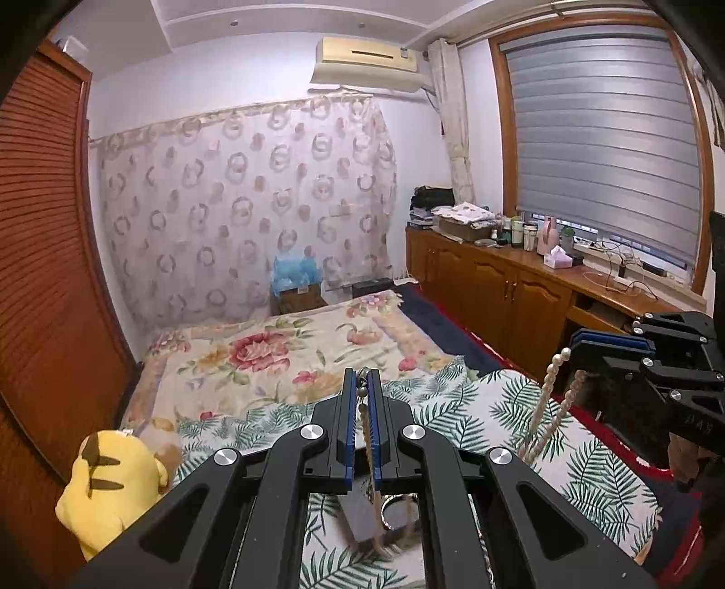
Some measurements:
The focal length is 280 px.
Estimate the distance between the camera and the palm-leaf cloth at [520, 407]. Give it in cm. Roughly 43.2cm.
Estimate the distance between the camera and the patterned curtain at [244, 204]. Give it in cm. Roughly 177.2cm.
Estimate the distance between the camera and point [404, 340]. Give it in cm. Roughly 119.0cm.
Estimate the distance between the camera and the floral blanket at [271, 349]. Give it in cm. Roughly 117.5cm.
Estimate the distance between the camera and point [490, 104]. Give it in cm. Roughly 151.9cm.
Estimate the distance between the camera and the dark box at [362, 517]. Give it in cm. Roughly 27.7cm.
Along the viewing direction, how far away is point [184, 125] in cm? Roughly 133.5cm.
